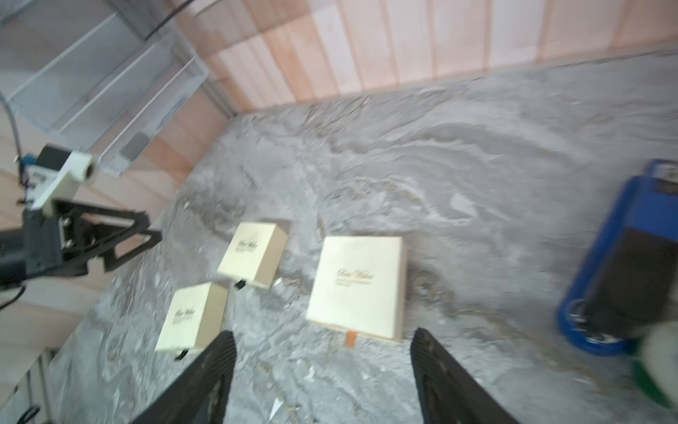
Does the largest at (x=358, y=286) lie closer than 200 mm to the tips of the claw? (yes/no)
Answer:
Yes
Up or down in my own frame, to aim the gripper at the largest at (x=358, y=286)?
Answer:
Down
